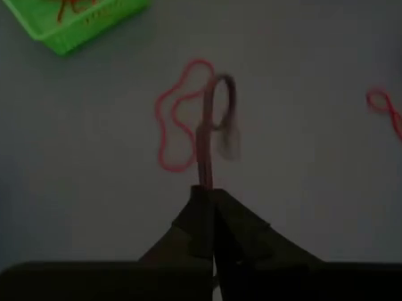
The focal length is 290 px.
**Question:** What's the z-distance of pixel (4, 19) from the camera? (Unit: cm) Return JSON.
**Answer:** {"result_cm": 31.9}

**Question:** Looking at this photo, what's the depth of pixel (286, 120)? (Unit: cm) Return JSON.
**Answer:** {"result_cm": 35.2}

**Question:** Pixel (39, 26) is how far from the camera? (Unit: cm) Return JSON.
**Answer:** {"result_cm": 31.8}

**Question:** Quick one: depth of pixel (313, 93)? (Unit: cm) Return JSON.
**Answer:** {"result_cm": 36.6}

**Question:** How far does pixel (103, 190) lie from the point of view of this shot? (Unit: cm) Return JSON.
**Answer:** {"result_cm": 29.7}

**Question:** Find the real distance, not the image one, between pixel (274, 91) and pixel (286, 120). (Unit: cm) Return JSON.
**Answer:** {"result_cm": 3.8}

